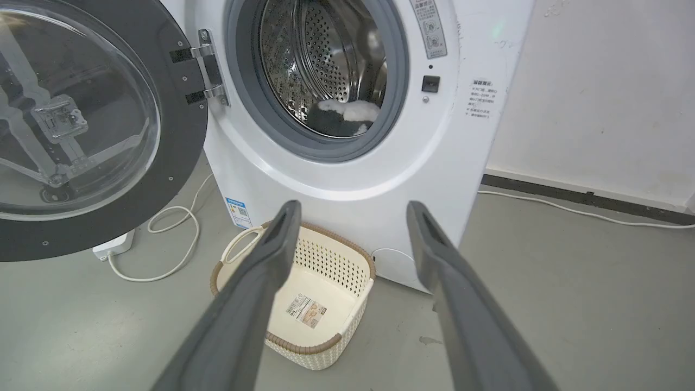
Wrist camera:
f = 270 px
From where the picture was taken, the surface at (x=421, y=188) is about 45 cm away.
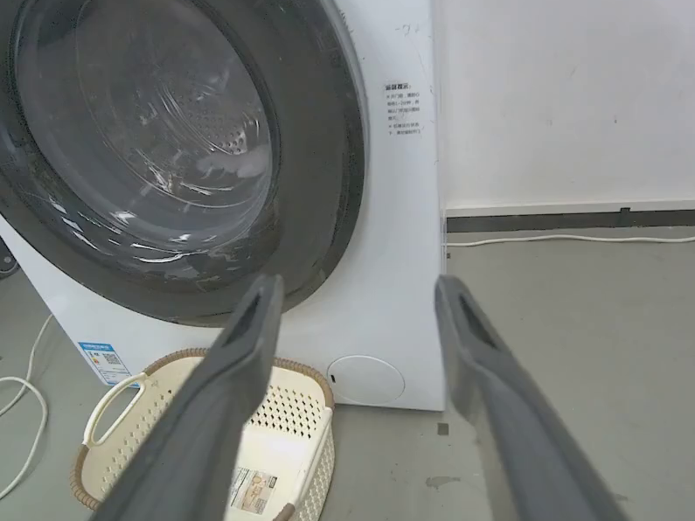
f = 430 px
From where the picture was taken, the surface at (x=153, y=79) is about 46 cm away.
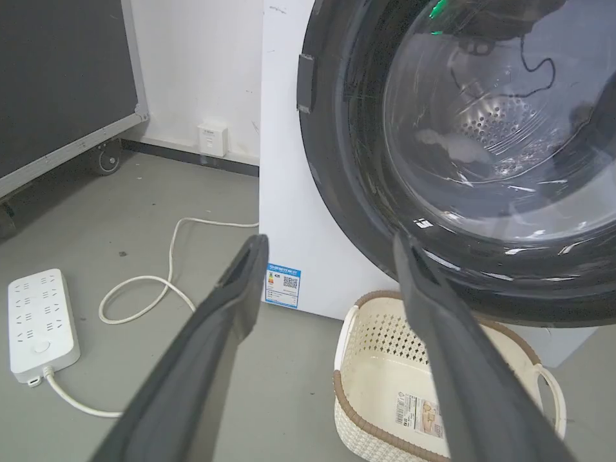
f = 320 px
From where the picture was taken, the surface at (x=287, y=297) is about 63 cm away.
